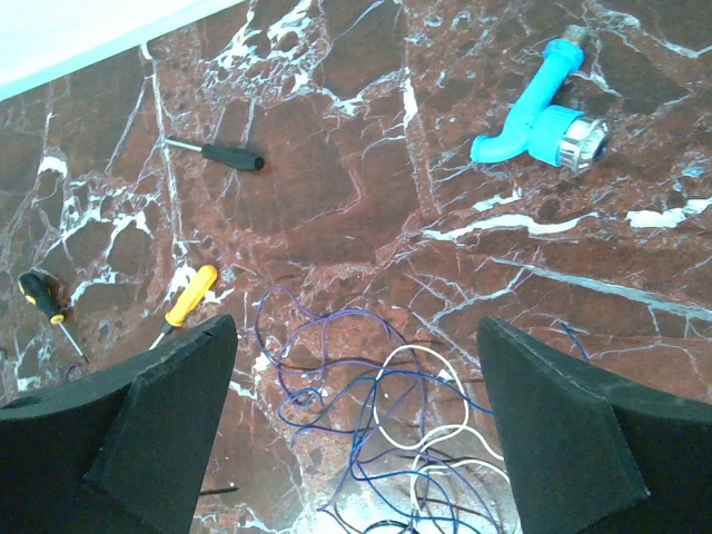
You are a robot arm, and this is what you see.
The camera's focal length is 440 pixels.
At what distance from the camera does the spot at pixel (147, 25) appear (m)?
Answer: 0.514m
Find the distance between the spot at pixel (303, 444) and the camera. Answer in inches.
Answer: 15.2in
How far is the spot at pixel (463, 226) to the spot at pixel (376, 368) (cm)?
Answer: 13.5cm
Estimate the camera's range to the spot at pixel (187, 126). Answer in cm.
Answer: 47.6cm
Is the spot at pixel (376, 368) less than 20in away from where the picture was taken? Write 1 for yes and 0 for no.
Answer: 1
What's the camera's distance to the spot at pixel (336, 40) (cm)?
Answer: 40.5cm
